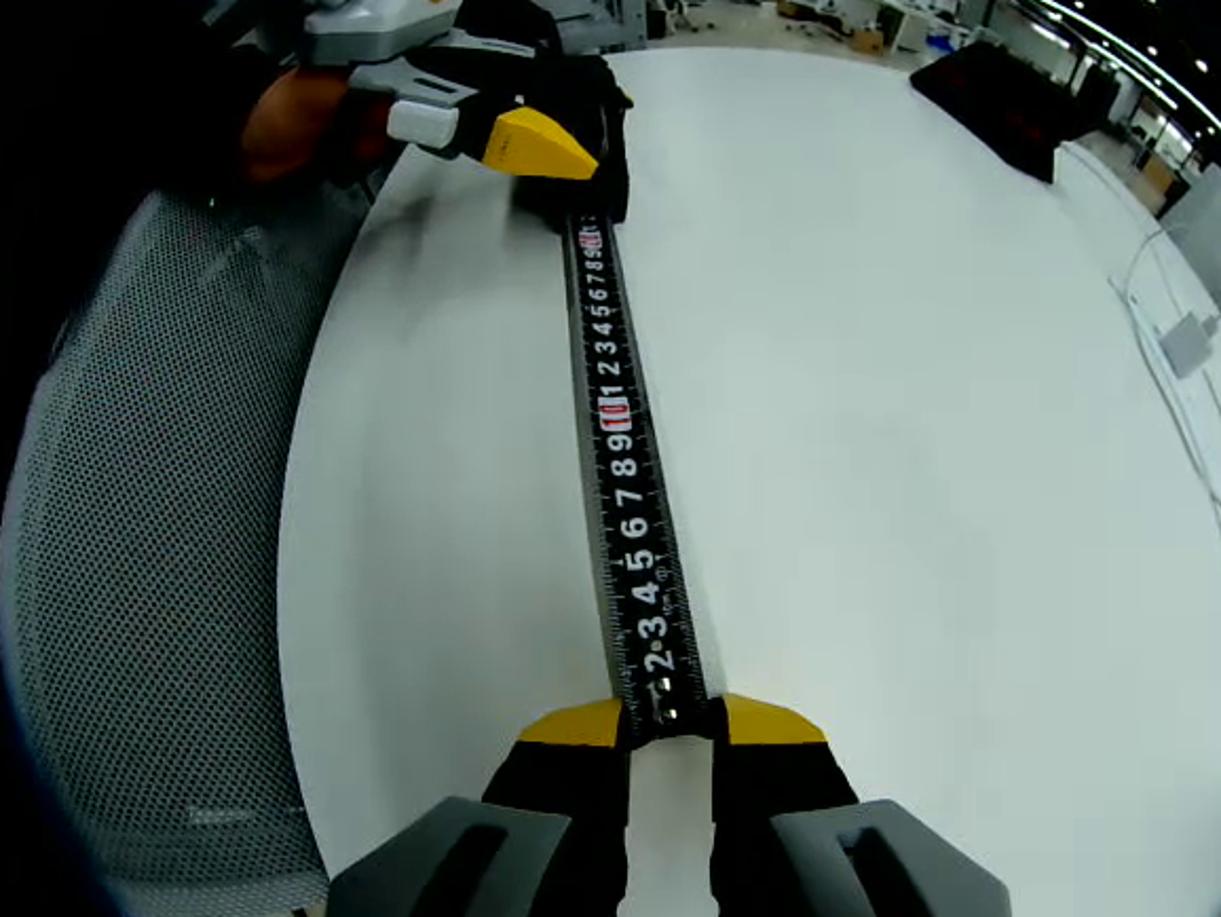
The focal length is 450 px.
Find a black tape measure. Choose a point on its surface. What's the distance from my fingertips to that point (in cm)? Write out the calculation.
Where the fingertips would meet: at (683, 681), depth ≈ 12.5 cm
Black tape measure: at (647, 613), depth ≈ 11.3 cm
Forward = object depth - fingertip depth = 11.3 - 12.5 = -1.2 cm
Right of the fingertips ≈ -1.0 cm
Down from the fingertips ≈ -2.6 cm
Total distance = √(forward² + right² + down²) = √((-1.2)² + (-1.0)² + (-2.6)²) = 3.0 cm
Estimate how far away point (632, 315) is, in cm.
17.4
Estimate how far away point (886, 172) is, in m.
0.219
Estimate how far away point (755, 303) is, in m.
0.175
